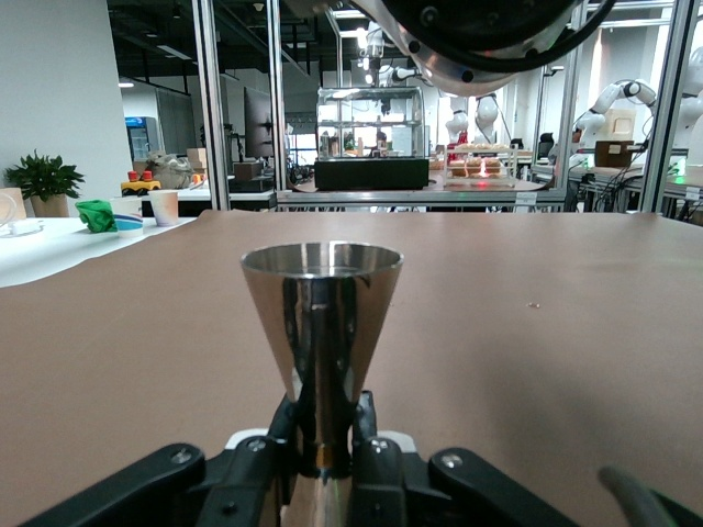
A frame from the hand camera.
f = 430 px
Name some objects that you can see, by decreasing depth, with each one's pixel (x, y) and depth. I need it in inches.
- white paper cup: [164, 202], 42.9 in
- green cloth: [98, 215], 39.6 in
- white paper cup: [127, 215], 37.5 in

